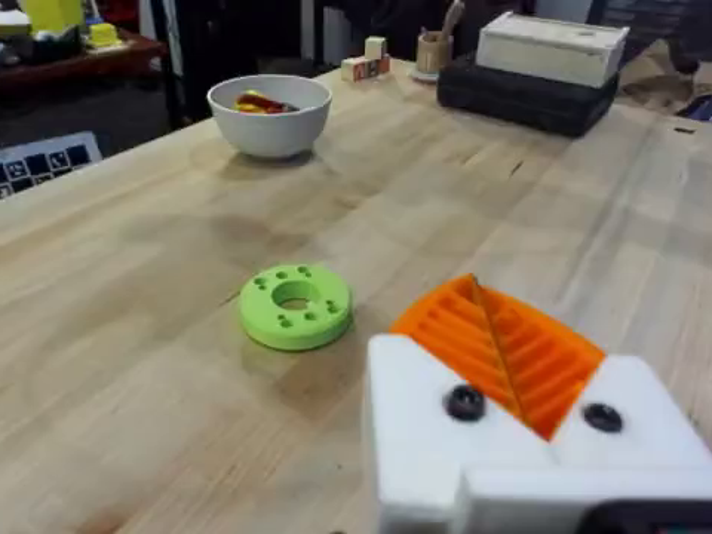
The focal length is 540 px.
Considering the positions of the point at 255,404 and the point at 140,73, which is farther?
the point at 140,73

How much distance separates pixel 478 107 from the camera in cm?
82.7

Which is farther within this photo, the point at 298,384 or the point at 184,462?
the point at 298,384

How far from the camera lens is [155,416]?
351 millimetres

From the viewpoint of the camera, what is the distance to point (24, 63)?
1.329 m

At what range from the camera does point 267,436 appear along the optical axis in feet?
1.120

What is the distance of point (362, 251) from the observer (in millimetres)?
518

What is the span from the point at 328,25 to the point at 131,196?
2676 millimetres

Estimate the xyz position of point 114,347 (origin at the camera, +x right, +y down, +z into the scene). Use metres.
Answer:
(-0.180, 0.060, 0.399)

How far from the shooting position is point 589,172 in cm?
68.3

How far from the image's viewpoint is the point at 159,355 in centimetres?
39.5

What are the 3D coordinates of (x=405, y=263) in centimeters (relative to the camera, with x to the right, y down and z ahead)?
(4.6, -0.3, 50.5)

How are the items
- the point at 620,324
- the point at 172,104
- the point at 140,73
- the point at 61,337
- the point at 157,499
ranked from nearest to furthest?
the point at 157,499 < the point at 61,337 < the point at 620,324 < the point at 172,104 < the point at 140,73

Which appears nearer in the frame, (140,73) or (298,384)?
(298,384)

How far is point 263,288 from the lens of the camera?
438mm

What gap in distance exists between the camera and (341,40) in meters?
2.976

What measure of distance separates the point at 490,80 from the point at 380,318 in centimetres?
50.9

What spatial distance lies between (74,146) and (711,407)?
1.498m

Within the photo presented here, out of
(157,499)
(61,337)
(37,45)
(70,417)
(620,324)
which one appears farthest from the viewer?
(37,45)

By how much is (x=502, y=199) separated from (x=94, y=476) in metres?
0.482

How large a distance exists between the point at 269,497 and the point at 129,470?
8.6cm

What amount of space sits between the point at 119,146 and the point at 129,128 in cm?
26.4

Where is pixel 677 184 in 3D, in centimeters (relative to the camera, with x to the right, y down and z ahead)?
(38.9, -10.0, 66.5)
